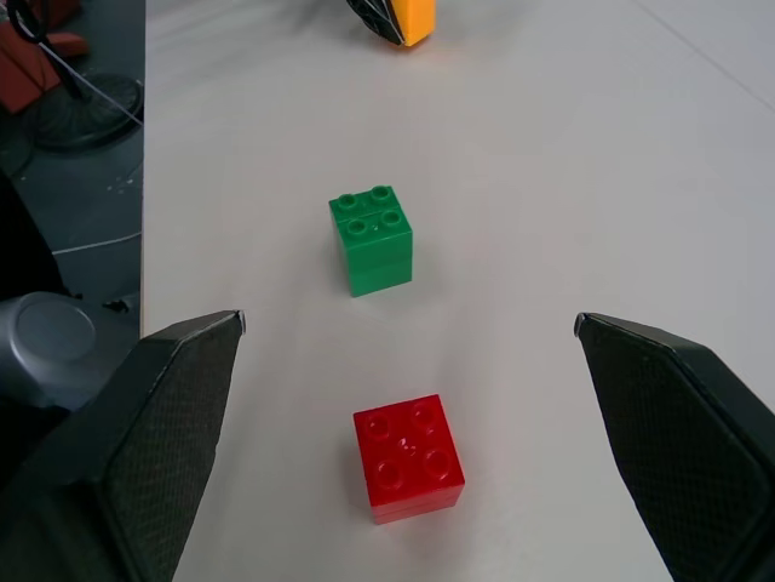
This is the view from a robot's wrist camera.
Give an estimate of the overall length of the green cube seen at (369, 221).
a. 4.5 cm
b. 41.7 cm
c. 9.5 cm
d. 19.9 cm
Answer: a
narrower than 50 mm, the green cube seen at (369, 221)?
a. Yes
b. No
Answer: a
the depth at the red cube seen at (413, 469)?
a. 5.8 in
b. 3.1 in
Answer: a
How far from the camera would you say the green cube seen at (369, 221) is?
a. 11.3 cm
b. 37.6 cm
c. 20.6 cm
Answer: c
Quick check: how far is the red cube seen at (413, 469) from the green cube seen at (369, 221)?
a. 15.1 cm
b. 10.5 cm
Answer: b
